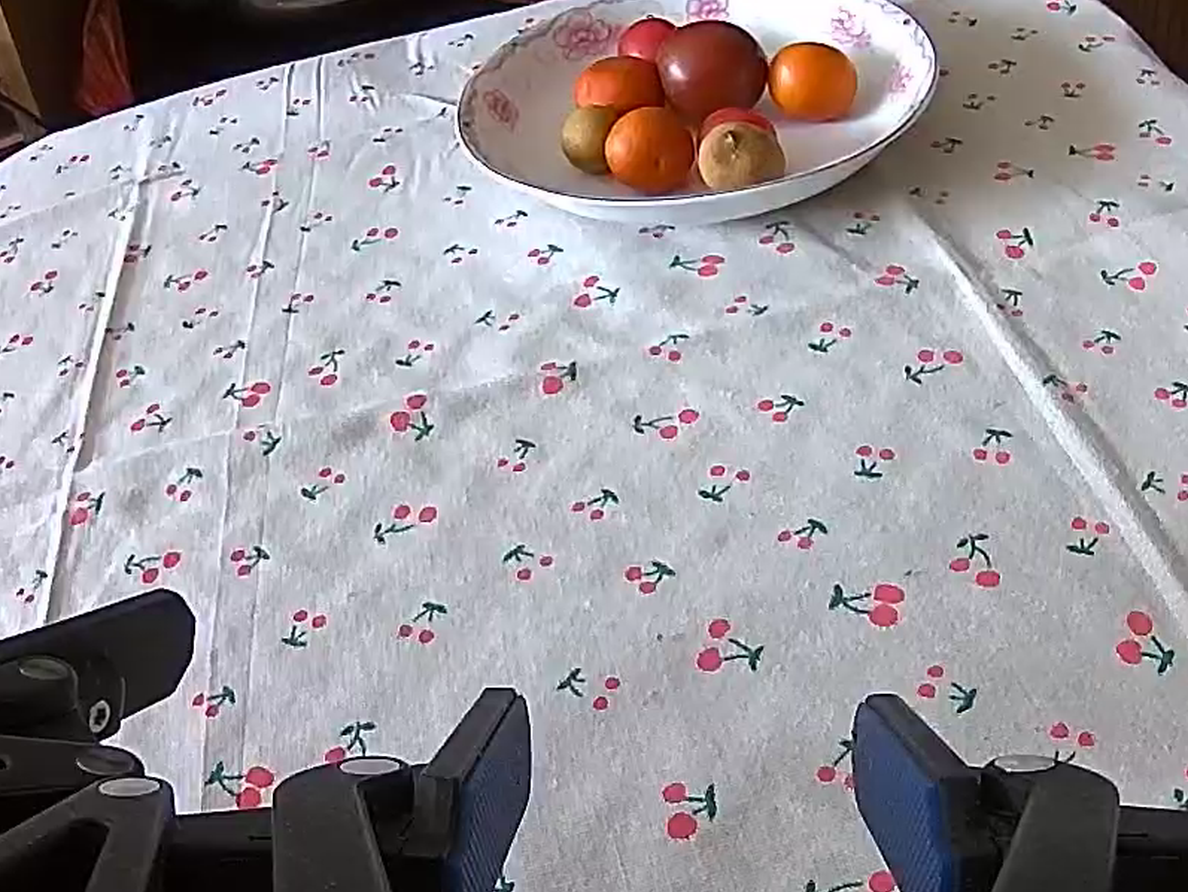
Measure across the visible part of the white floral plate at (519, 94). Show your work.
Physical size ≈ 17.0 cm
Edges: (457, 131), (936, 69)
Size in the image = √((936 − 457)² + (131 − 69)²) = 483 px
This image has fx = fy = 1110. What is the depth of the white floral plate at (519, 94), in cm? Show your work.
Depth = focal length × physical size ÷ size in the image = 1110 × 17.0 ÷ 483 = 39.1 cm
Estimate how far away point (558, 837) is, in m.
0.22
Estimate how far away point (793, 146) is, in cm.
38.2
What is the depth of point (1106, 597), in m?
0.24
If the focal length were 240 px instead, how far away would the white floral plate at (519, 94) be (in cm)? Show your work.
Depth = focal length × physical size ÷ size in the image = 240 × 17.0 ÷ 483 = 8.4 cm
